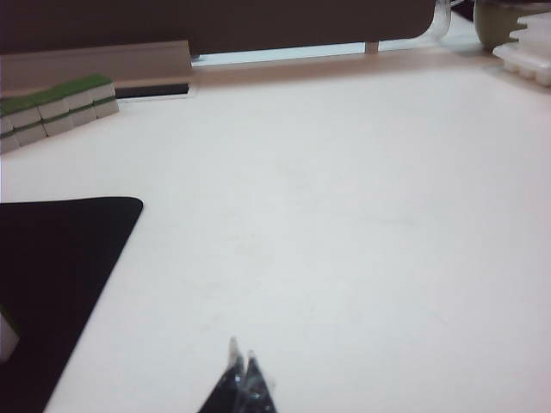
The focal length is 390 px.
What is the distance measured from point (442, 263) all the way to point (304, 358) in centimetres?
12.4

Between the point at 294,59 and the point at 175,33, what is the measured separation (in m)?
0.21

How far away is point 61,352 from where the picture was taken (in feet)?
0.76

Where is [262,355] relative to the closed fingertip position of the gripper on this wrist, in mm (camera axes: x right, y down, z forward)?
(-2, 50, 131)

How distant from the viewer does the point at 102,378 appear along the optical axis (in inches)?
8.67

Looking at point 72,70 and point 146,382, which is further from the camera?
point 72,70

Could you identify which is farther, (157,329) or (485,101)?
(485,101)

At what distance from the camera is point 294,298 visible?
0.26 metres

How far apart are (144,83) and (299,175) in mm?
397

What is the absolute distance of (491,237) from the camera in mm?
298

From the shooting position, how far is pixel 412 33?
691mm

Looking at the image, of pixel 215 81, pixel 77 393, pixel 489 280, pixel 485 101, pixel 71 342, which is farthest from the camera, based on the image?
pixel 215 81

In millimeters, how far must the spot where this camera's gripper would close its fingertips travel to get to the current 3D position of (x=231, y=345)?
145

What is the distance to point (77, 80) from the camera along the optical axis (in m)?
0.53

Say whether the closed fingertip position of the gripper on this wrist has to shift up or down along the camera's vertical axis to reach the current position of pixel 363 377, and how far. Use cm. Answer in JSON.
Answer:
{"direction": "down", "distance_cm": 5.6}

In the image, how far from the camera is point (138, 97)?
23.18 inches

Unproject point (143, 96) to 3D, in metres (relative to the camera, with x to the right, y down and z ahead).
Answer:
(-0.206, -0.163, 0.591)

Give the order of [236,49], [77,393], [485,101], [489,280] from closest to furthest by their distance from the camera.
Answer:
[77,393]
[489,280]
[485,101]
[236,49]

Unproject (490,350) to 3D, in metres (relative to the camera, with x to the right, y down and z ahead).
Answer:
(0.118, 0.082, 0.222)

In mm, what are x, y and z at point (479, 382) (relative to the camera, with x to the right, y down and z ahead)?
(105, 93, 207)

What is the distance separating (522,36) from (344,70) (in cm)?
25.1

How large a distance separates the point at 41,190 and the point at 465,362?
392 millimetres

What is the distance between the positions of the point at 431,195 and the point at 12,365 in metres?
0.33

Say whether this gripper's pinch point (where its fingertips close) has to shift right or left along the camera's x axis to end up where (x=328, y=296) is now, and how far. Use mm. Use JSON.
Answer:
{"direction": "right", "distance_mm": 41}

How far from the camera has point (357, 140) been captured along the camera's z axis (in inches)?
17.26

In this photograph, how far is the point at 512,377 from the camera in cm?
20.8

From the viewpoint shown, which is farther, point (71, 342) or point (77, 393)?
point (71, 342)
